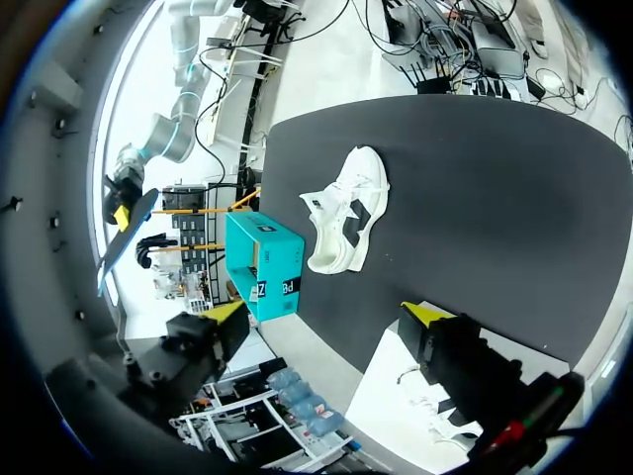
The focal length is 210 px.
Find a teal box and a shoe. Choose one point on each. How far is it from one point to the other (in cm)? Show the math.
Teal box: pixel (264, 251), depth: about 57.2 cm
Shoe: pixel (346, 210), depth: about 40.3 cm
Gap in the image plane: about 23.1 cm
Depth gap = 57.2 - 40.3 = 16.9 cm
Total distance = sqrt(gap in the image plane^2 + depth gap^2) = sqrt(23.1^2 + 16.9^2) = 28.6 cm
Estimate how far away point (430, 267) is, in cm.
35.0
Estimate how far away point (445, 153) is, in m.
0.308
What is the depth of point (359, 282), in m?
0.491
